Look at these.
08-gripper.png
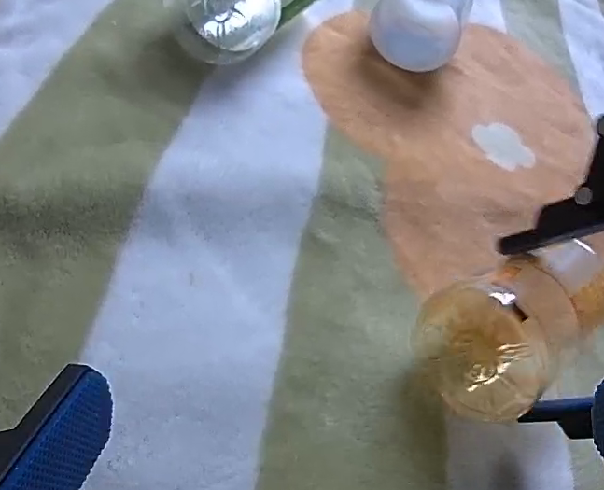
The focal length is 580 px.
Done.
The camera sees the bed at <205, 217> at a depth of 9 inches.
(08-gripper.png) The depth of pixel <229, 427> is 8 inches.
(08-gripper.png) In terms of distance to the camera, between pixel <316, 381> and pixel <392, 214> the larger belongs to pixel <392, 214>.
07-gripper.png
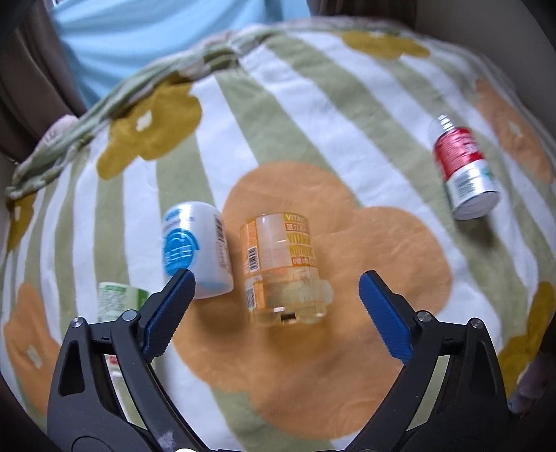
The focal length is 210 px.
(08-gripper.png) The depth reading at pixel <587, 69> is 18 inches.
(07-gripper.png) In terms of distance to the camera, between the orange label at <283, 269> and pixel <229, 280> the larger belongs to pixel <229, 280>.
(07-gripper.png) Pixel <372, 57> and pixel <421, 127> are 8 inches apart.
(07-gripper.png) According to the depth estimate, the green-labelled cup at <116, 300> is 6 inches from the camera.
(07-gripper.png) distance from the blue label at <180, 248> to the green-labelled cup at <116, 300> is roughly 3 inches
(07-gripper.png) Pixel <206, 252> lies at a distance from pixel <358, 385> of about 7 inches.
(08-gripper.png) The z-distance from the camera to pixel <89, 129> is 9 inches.
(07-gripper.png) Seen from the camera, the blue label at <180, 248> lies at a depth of 6 inches.
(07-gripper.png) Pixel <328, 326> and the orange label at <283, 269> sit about 3 inches from each other.
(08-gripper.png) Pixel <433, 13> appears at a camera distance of 13 inches.
